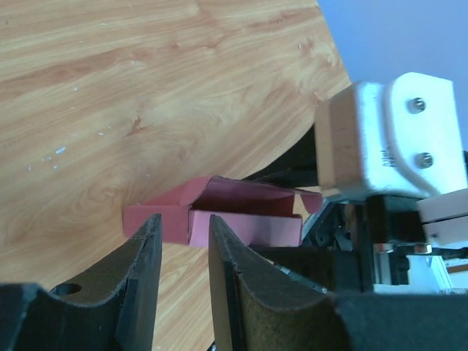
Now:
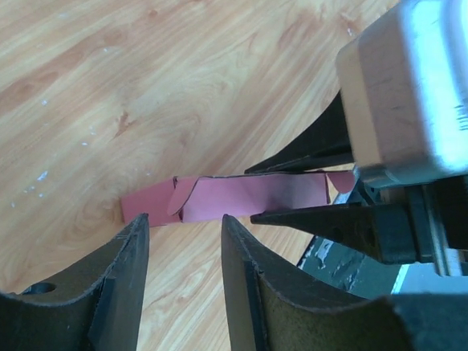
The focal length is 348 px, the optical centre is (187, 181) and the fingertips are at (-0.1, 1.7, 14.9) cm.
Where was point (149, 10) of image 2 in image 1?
[172, 43]
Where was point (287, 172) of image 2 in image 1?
[273, 186]
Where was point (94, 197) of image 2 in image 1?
[100, 182]
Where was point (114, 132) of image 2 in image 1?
[127, 131]
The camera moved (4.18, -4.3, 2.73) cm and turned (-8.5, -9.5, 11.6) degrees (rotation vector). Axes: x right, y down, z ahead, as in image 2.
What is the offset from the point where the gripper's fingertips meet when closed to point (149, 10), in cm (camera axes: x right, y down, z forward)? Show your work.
In image 1: (172, 43)
Lens distortion: small
With the camera's turn undone = (172, 43) rotated by (8.5, 9.5, -11.6) degrees = (196, -20)
Disparity in x = 196 - 149 = 47 px
Pixels from centre = 196 - 187 = 9 px
Depth = (focal length * move right - pixels from centre * move ahead) / disparity = (348 * 4.18 - 9 * 2.73) / 47 = (1454.64 - 24.57) / 47 = 1430.07 / 47 = 30.4 cm
Right of the camera = (x - centre x) * depth / focal length = (149 - 187) * 30.4 / 348 = -3.3 cm
Down from the camera = (y - centre y) * depth / focal length = (10 - 181) * 30.4 / 348 = -14.9 cm
Offset = (right, down, depth) - fingertips = (-3.3, -14.9, 30.4) - (-0.1, 1.7, 14.9) = (-3.2, -16.6, 15.5) cm
Between the fingers? no
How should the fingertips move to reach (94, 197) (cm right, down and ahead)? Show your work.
In image 1: (100, 182)
Lens distortion: small
With the camera's turn undone = (100, 182) rotated by (8.5, 9.5, -11.6) degrees = (155, 142)
Disparity in x = 155 - 94 = 61 px
Pixels from centre = 155 - 187 = -32 px
Depth = (focal length * move right - pixels from centre * move ahead) / disparity = (348 * 4.18 - (-32) * 2.73) / 61 = (1454.64 - (-87.36)) / 61 = 1542 / 61 = 25.3 cm
Right of the camera = (x - centre x) * depth / focal length = (94 - 187) * 25.3 / 348 = -6.8 cm
Down from the camera = (y - centre y) * depth / focal length = (197 - 181) * 25.3 / 348 = 1.2 cm
Offset = (right, down, depth) - fingertips = (-6.8, 1.2, 25.3) - (-0.1, 1.7, 14.9) = (-6.7, -0.5, 10.4) cm
Between the fingers? no
